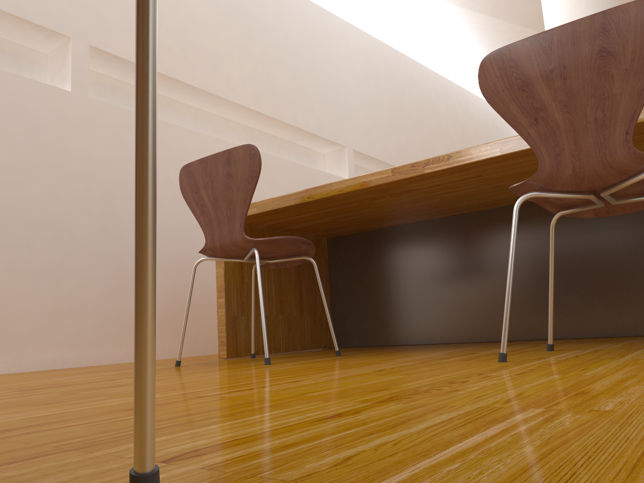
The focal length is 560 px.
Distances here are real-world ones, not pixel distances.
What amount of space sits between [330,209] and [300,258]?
305 mm

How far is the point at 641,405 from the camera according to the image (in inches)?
20.8

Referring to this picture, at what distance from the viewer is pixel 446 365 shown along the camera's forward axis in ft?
3.93

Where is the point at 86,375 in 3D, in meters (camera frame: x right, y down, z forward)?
(-0.69, 0.40, 1.64)

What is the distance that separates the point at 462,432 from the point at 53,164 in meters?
2.34

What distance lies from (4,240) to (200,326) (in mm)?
1034

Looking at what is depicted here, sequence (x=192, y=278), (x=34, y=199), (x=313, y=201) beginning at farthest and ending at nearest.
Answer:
(x=34, y=199) → (x=313, y=201) → (x=192, y=278)

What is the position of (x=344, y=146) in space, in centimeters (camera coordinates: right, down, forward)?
(17, -72, 427)

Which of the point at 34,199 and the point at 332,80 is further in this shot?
the point at 332,80

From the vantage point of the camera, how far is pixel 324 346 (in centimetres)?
274

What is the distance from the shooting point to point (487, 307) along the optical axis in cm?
234

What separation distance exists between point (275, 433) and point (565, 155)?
940 mm

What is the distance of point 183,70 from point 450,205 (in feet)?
5.54

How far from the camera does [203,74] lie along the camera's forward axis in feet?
10.4

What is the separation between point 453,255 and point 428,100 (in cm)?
356

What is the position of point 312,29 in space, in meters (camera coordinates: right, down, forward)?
(-0.07, -1.57, 4.13)

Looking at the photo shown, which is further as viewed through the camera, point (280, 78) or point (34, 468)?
point (280, 78)

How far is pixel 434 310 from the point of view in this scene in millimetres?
2489

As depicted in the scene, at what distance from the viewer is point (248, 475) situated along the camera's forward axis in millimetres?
356

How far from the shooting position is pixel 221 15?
11.0 feet

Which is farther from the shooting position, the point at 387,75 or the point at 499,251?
the point at 387,75

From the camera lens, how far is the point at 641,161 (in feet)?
3.62

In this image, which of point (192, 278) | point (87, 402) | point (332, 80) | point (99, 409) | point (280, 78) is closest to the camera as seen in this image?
point (99, 409)
